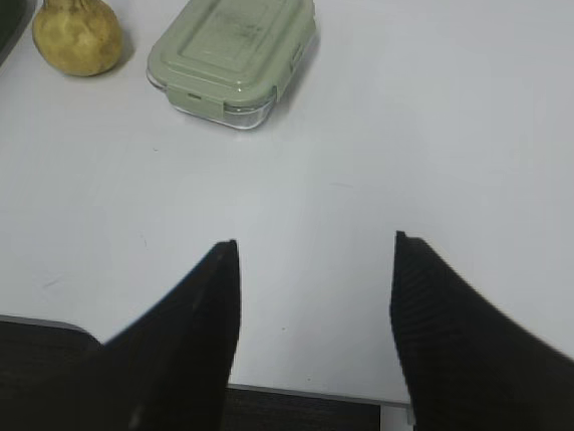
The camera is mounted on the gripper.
- What's the planar correction from the current tool axis to the pear?
- Left: 185 mm, then up: 13 mm
- Forward gap along the gripper's axis between gripper tips and the pear?
- 310 mm
